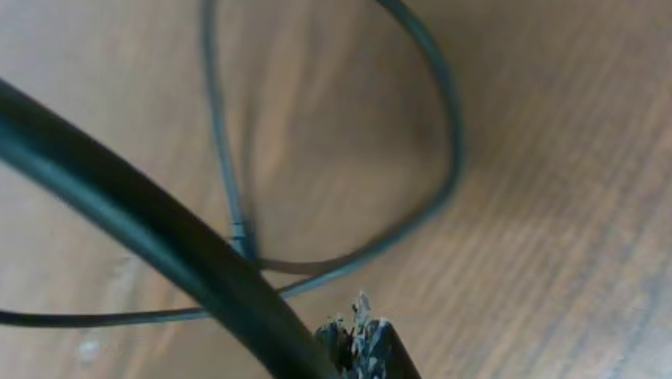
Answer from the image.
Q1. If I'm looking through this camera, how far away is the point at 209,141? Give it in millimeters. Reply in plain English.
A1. The picture puts the point at 209,141 at a depth of 253 millimetres.

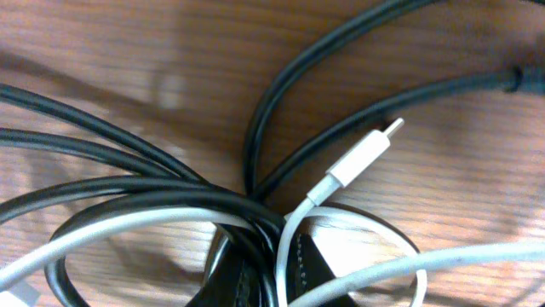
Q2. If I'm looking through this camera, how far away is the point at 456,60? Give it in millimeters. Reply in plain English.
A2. The picture puts the point at 456,60 at a depth of 70 millimetres.

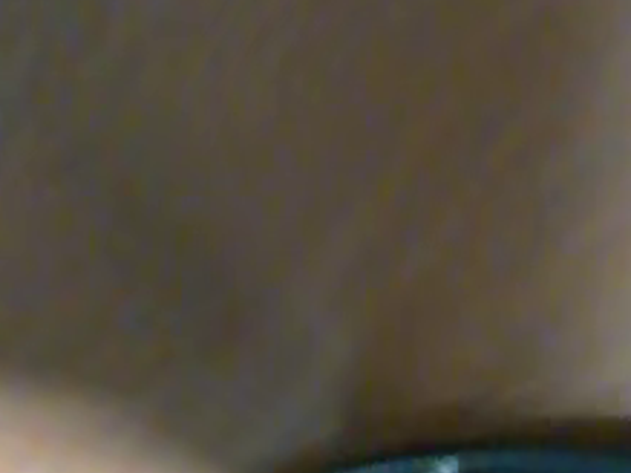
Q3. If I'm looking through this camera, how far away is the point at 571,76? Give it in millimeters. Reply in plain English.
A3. The picture puts the point at 571,76 at a depth of 70 millimetres.

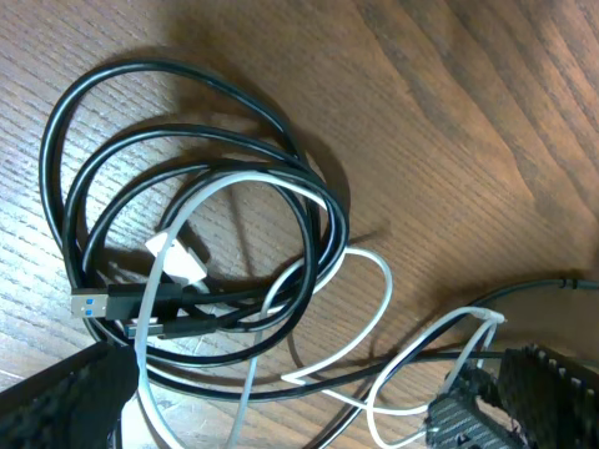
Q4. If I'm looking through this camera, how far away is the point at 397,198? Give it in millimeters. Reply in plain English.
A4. The picture puts the point at 397,198 at a depth of 186 millimetres.

